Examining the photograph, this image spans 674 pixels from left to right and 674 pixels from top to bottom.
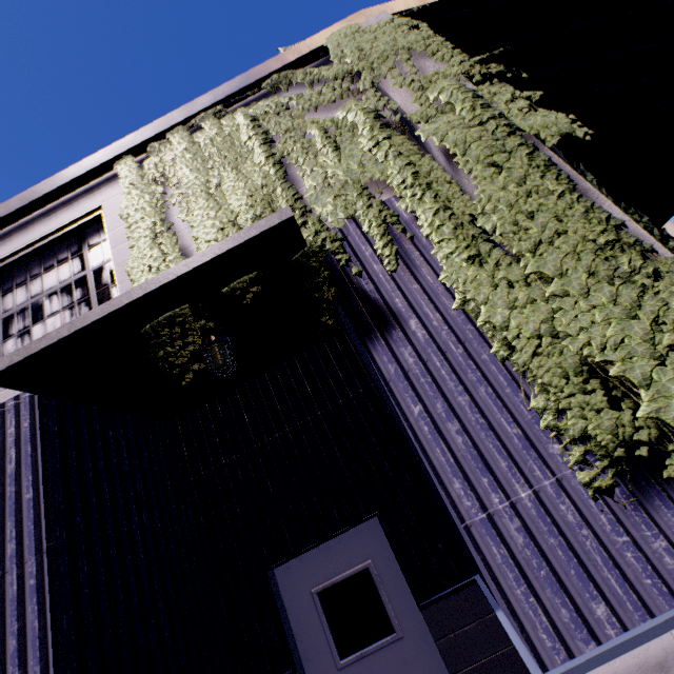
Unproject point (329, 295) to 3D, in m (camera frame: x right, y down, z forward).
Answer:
(-0.07, -0.36, 2.95)

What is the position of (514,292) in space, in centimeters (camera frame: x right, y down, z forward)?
(132, -33, 251)

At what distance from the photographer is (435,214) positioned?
296 centimetres

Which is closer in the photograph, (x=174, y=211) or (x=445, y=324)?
(x=445, y=324)

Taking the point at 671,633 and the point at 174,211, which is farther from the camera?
the point at 174,211

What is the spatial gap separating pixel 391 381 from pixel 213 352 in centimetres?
208

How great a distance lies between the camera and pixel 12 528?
2.83 metres

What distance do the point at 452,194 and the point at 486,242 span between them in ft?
1.96

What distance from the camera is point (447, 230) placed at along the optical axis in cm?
288

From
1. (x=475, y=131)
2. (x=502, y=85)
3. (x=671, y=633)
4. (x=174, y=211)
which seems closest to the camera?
(x=671, y=633)

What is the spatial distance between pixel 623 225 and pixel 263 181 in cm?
318

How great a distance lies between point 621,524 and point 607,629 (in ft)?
1.84

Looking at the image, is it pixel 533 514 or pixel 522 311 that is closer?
pixel 533 514

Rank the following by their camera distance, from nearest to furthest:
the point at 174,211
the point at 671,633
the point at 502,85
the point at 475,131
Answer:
the point at 671,633
the point at 475,131
the point at 502,85
the point at 174,211

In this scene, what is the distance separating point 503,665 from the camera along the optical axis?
3.38m

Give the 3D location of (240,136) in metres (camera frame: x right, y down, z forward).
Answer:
(-1.14, -2.37, 3.98)

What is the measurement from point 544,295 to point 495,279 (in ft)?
1.17

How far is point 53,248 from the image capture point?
4.27 m

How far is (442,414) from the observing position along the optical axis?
96.9 inches

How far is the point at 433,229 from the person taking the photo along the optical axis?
2.95 metres

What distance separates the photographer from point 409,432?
259 cm

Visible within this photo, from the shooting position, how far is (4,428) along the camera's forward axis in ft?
10.6

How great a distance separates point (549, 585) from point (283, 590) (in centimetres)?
332
